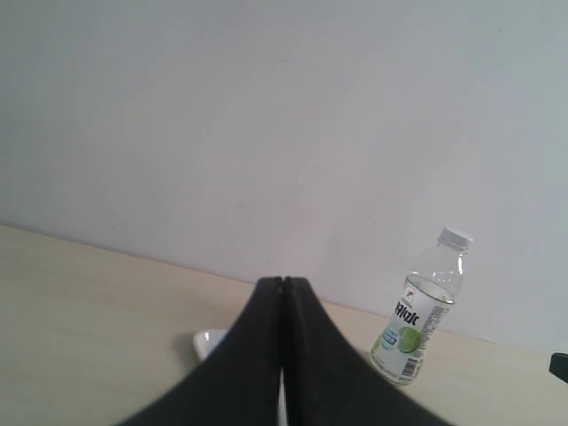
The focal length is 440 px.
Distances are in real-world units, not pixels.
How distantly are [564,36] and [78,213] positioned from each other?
0.810 m

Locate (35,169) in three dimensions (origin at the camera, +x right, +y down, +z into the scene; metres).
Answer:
(-0.346, -0.034, 0.619)

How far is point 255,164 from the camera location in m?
0.678

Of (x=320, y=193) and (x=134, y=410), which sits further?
(x=320, y=193)

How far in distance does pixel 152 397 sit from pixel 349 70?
1.646 feet

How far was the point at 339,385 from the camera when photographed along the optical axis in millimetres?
69

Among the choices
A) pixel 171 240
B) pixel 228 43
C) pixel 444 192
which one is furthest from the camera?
pixel 444 192

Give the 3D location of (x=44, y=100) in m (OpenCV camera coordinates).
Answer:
(-0.319, -0.125, 0.593)

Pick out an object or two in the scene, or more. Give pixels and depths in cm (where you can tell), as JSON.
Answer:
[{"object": "tray", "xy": [209, 342]}, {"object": "bottle", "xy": [417, 319], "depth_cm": 54.9}]

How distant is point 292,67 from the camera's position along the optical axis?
0.641 m

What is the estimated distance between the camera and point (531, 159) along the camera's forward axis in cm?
77.5

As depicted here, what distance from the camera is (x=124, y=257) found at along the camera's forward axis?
671mm

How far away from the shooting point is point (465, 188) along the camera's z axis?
76.8cm

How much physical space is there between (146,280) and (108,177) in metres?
0.159

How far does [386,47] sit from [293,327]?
0.639 meters

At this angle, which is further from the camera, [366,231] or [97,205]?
[366,231]

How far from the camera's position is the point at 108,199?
25.65 inches

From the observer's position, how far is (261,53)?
2.056 ft
